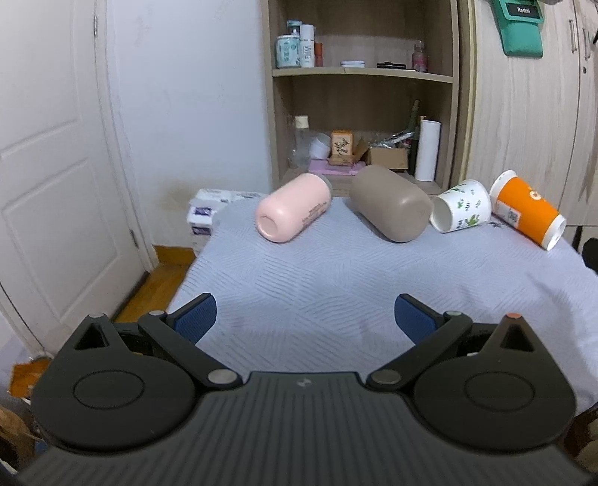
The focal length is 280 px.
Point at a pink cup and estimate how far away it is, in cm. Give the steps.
Pixel: (291, 208)
Opposite edges: (279, 188), (308, 225)
Size in pixels = √((308 - 279)² + (225 - 188)²) = 47 px
Real size ≈ 6.1 cm
Depth = focal length × real size / size in pixels = 280 × 6.1 / 47 = 36.3 cm
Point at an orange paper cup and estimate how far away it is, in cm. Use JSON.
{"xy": [518, 205], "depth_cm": 34.4}
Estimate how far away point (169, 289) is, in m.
1.32
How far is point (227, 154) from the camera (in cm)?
113.5
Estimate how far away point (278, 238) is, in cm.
34.6
